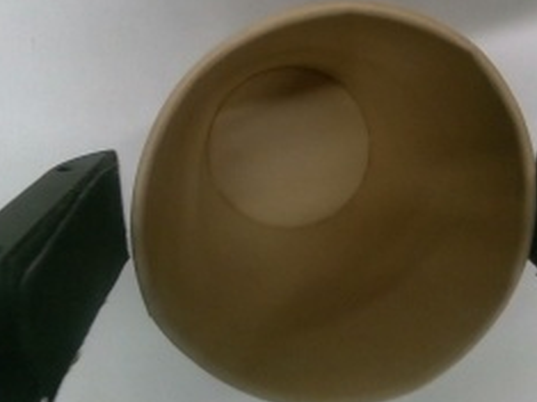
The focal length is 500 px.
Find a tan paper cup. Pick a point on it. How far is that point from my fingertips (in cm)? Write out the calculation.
Where the fingertips would meet: pixel (319, 177), depth ≈ 11.4 cm
Tan paper cup: pixel (330, 202), depth ≈ 16.4 cm
Ahead = object depth − fingertip depth = 16.4 − 11.4 = 5.0 cm
Right of the fingertips ≈ 0.8 cm
Down from the fingertips ≈ 1.2 cm
Straight-line distance = √(ahead² + right² + down²) = √(5.0² + 0.8² + 1.2²) = 5.2 cm
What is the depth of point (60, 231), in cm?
7.0
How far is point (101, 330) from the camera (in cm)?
17.0
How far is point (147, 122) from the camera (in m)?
0.159
